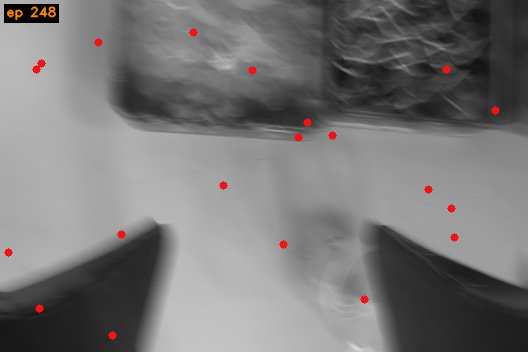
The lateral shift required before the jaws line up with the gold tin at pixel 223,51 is 3.9 centimetres to the left.
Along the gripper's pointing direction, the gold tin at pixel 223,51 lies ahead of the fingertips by 22.6 centimetres.
